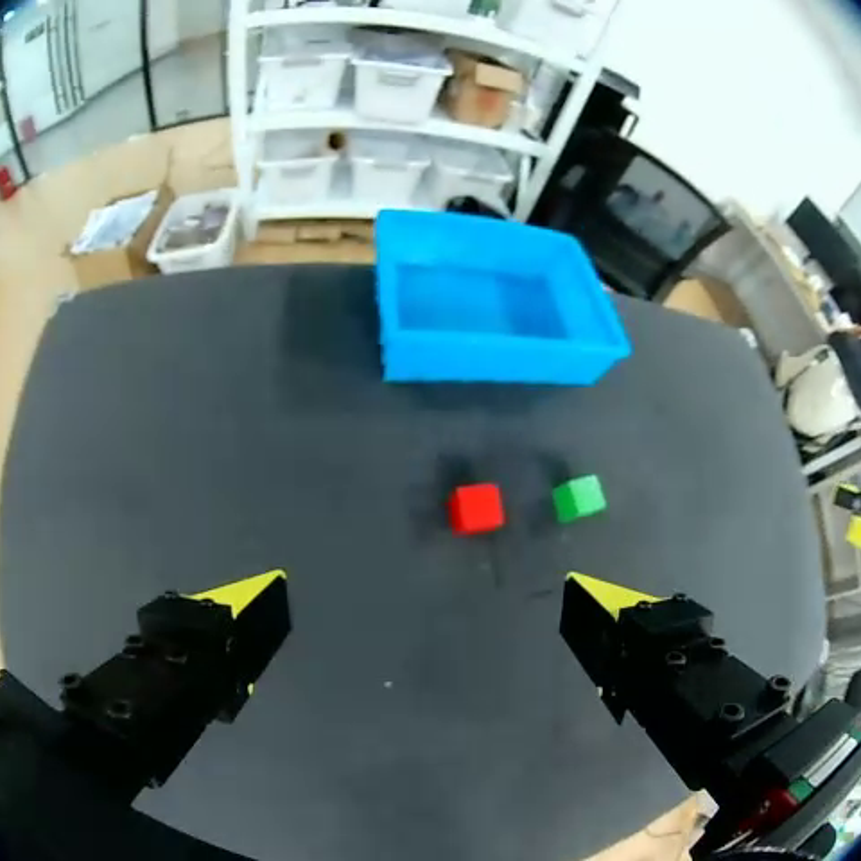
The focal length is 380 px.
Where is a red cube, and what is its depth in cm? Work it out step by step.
Pixel: (474, 503)
Edges: (471, 485), (479, 531)
Size in the image = √((479 − 471)² + (531 − 485)²) = 47 px
Physical size ≈ 3.4 cm
Depth = focal length × physical size / size in the image = 380 × 3.4 / 47 = 27.5 cm
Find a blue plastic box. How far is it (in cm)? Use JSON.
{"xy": [487, 300], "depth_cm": 38.9}
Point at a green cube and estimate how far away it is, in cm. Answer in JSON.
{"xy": [578, 497], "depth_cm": 29.1}
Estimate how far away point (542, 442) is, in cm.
33.8
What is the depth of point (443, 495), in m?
0.297
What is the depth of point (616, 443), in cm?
35.7
